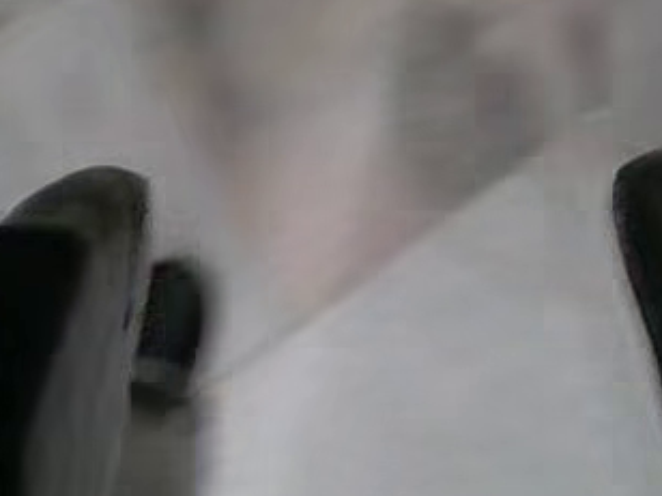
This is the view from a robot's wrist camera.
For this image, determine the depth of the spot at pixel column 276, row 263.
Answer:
Roughly 0.638 meters.
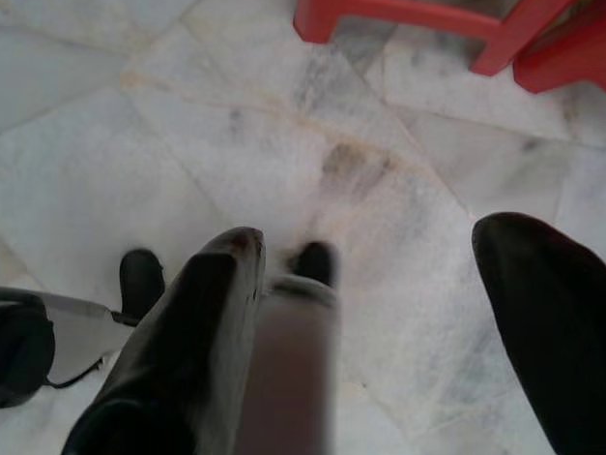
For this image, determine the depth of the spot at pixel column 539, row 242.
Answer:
Roughly 0.077 meters.
